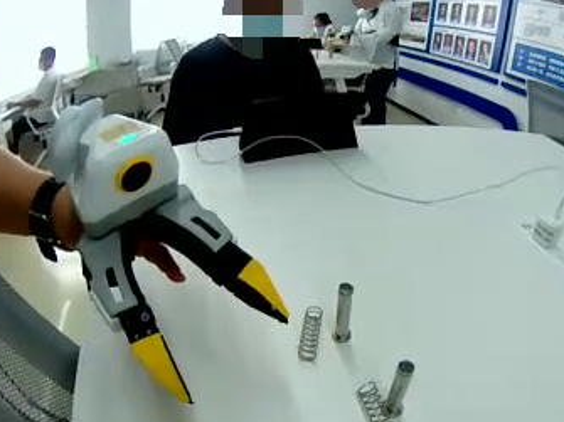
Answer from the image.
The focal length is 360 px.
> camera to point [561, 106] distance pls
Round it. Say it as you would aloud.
One hundred fifty centimetres
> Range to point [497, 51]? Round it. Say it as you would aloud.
Two hundred thirty-seven centimetres
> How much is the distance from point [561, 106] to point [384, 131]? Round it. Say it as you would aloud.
One hundred fifty-four centimetres
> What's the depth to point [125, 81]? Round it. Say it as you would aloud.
Four hundred four centimetres
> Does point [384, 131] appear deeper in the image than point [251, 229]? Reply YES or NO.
YES
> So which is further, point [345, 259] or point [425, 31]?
Point [425, 31]
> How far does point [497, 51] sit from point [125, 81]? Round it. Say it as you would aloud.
Four hundred nine centimetres
